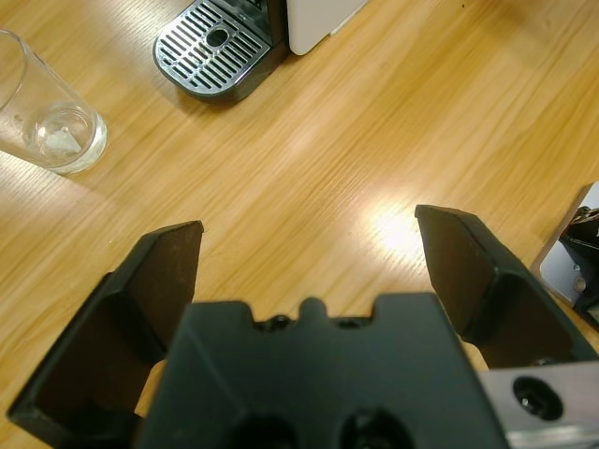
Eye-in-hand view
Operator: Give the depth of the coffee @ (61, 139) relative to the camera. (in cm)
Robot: Roughly 20.2 cm
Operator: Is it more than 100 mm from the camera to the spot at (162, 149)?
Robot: Yes
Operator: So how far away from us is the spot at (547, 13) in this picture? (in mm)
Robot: Roughly 275 mm
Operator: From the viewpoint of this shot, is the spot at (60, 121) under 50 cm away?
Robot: Yes
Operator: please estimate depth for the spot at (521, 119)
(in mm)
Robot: Roughly 254 mm
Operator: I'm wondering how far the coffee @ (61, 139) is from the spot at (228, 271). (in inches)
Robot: Roughly 6.2 in
